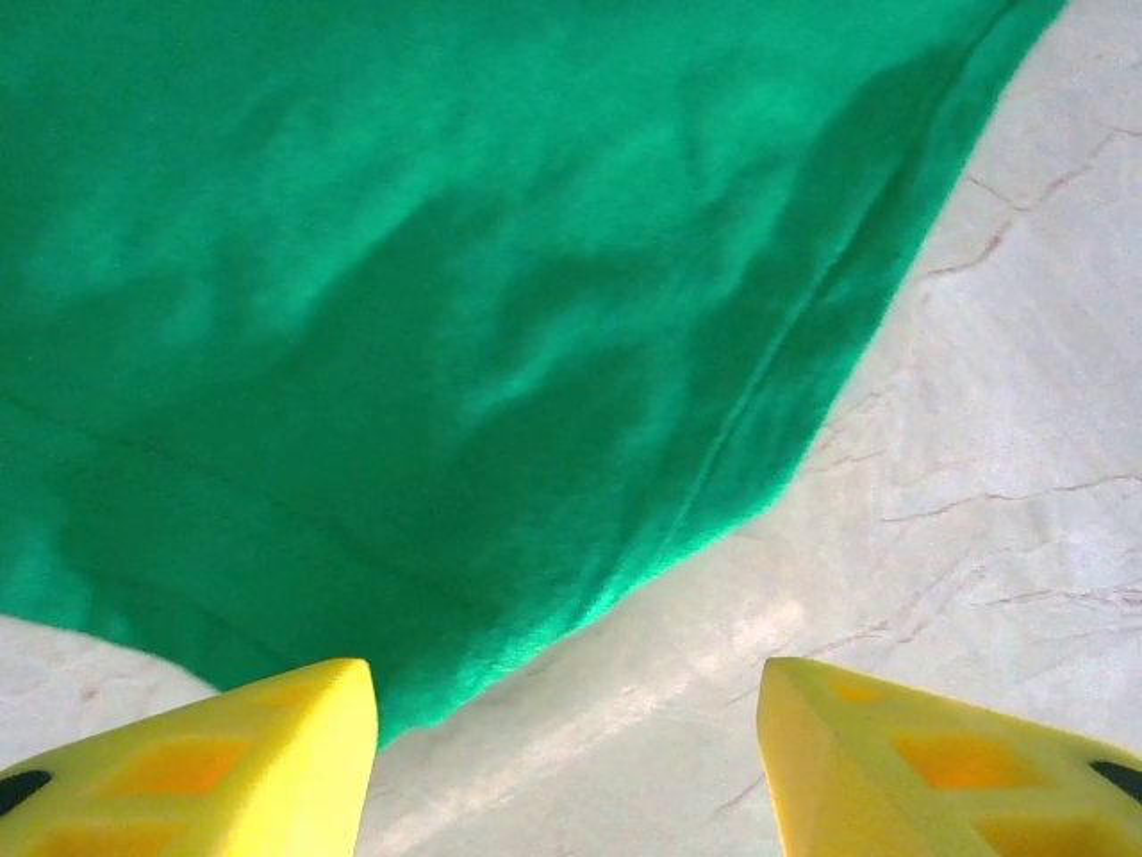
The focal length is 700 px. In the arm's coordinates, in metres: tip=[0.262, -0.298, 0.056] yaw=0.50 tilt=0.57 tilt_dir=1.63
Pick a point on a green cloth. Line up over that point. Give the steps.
Green cloth: at (422, 316)
Where the gripper would land: (518, 640)
Error right in the picture ~ -0.017 m
Error up in the picture ~ 0.056 m
Picture right, in the arm's axes = (cos(yaw), sin(yaw)) = (cos(0.50), sin(0.50)) = (0.878, 0.479)
Picture up, in the arm's axes = (-sin(yaw), cos(yaw)) = (-0.479, 0.878)
Move = error right * picture right + error up * picture up = -0.017 * (0.878, 0.479) + 0.056 * (-0.479, 0.878) = (-0.042, 0.041) m
Goal = tip + move = (0.262, -0.298) + (-0.042, 0.041) = (0.220, -0.257) m
Length of the move = sqrt((-0.042)**2 + 0.041**2) = 0.059 m
Lined up to begin with (within 0.02 m)? 0.059 >= 0.02, so no
